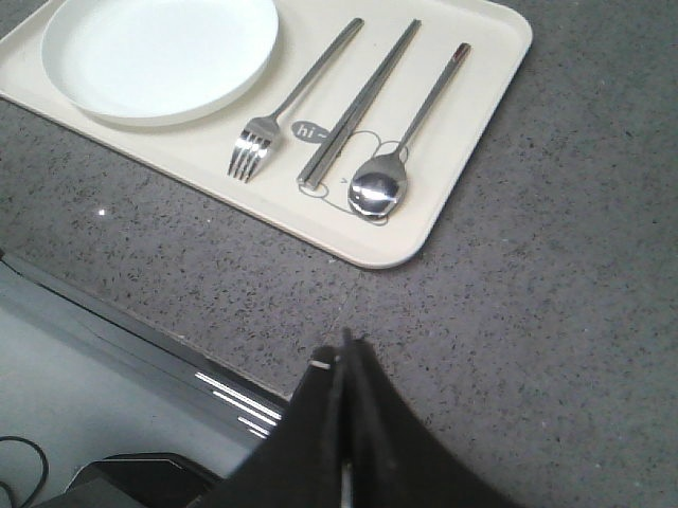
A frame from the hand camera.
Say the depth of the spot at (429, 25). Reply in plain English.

The camera depth at the spot at (429, 25) is 436 mm.

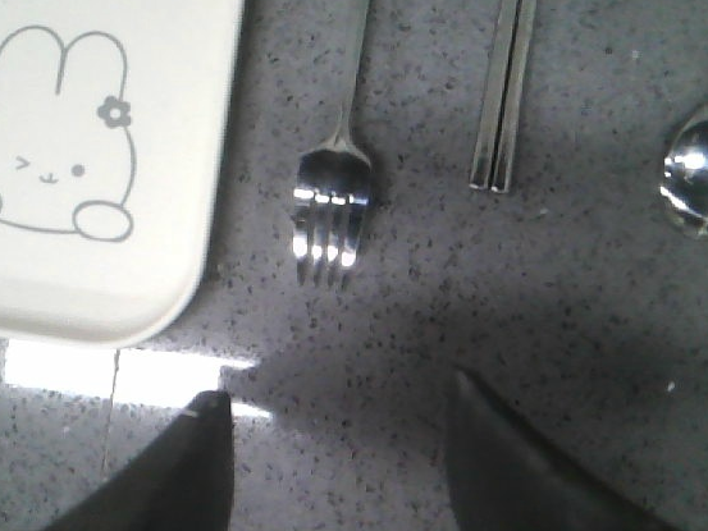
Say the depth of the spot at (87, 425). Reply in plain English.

The camera depth at the spot at (87, 425) is 213 mm.

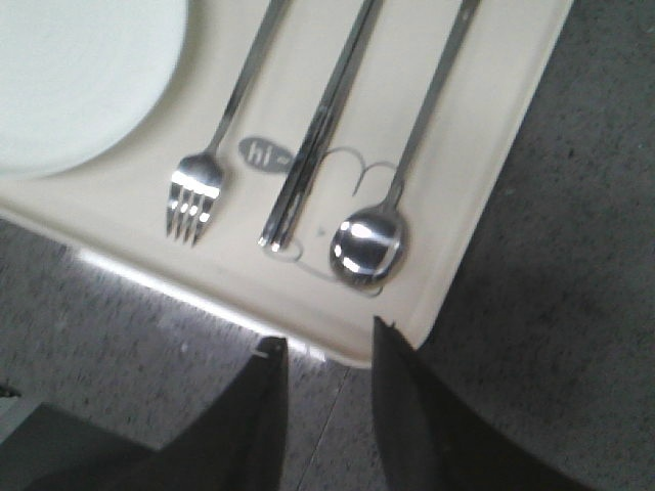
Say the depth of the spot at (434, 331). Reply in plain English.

The camera depth at the spot at (434, 331) is 264 mm.

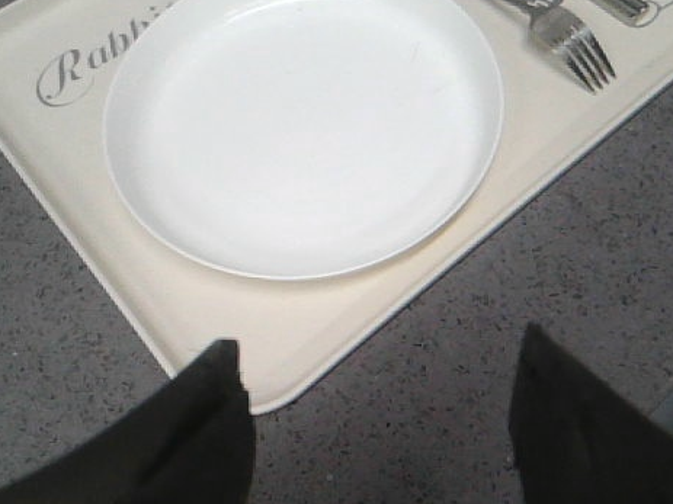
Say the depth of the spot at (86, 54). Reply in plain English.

The camera depth at the spot at (86, 54) is 382 mm.

